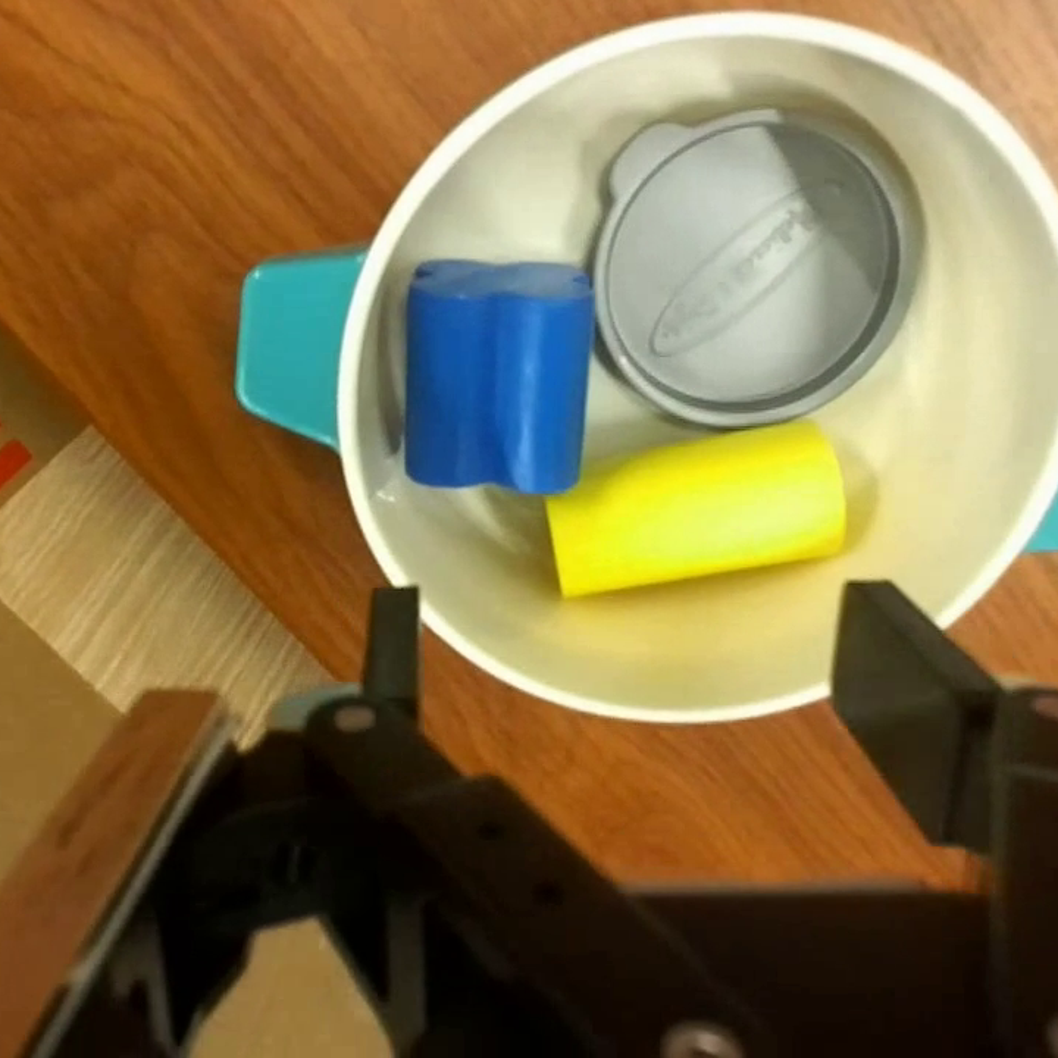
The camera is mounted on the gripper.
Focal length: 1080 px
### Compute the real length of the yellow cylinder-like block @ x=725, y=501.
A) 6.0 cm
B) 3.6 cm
A

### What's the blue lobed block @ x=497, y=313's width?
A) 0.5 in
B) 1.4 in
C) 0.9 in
B

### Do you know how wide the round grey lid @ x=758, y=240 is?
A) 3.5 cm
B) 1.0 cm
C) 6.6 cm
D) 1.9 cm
C

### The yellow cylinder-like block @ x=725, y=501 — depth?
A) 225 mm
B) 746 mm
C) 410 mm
A

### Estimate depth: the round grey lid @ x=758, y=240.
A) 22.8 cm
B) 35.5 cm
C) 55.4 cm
A

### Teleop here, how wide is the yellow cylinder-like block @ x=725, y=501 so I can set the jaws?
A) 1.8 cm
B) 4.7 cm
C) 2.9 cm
C

